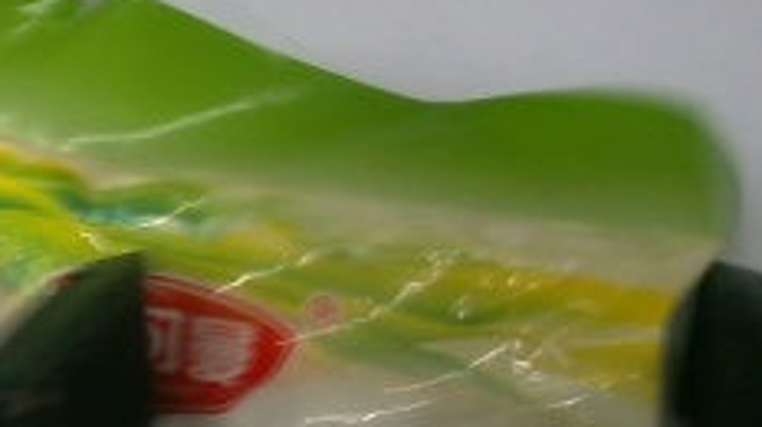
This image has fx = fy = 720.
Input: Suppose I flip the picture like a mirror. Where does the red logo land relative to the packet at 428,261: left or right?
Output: right
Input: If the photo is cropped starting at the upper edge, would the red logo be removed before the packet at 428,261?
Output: no
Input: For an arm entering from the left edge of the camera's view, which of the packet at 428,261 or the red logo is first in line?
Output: the red logo
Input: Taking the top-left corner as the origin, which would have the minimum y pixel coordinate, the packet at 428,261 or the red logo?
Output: the packet
